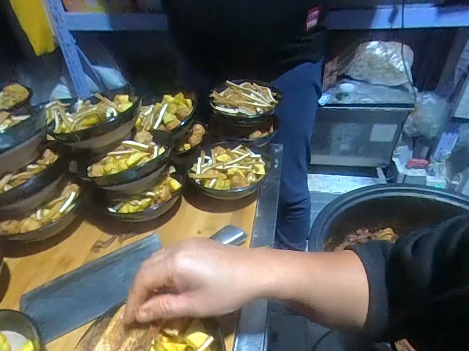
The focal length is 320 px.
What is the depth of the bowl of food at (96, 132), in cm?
46.1
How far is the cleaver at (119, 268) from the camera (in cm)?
39.4
